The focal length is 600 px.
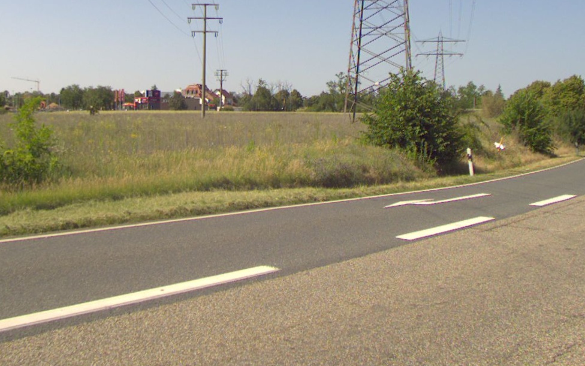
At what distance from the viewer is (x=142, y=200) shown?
11.3 m

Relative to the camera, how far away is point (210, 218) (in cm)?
1009

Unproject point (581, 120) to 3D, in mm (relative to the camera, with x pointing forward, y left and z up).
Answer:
(68150, -30407, 6662)

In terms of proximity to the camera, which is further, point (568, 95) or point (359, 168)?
point (568, 95)

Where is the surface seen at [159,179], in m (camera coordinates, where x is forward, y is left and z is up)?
(12.81, 2.90, 0.07)

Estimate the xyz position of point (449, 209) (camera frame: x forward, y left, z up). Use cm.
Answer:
(1216, -298, -46)

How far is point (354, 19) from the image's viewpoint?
5912 centimetres

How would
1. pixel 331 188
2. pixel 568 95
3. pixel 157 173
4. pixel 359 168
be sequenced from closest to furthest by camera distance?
1. pixel 157 173
2. pixel 331 188
3. pixel 359 168
4. pixel 568 95

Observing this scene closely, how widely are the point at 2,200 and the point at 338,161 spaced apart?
35.9ft

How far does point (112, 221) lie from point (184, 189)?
11.9ft

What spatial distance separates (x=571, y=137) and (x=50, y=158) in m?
59.5

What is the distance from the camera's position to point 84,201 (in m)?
10.9

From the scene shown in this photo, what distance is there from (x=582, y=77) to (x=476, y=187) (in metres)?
68.5

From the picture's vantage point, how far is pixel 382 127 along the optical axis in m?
25.6

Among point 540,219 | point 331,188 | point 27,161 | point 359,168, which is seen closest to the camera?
point 540,219

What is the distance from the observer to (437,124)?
2481 centimetres

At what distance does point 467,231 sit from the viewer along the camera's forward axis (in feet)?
31.2

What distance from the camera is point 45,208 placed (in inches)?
404

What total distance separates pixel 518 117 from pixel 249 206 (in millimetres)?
39427

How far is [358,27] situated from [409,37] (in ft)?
16.2

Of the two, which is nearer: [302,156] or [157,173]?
[157,173]

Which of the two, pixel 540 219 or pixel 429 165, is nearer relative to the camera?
pixel 540 219

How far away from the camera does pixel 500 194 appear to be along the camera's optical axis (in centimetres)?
1530
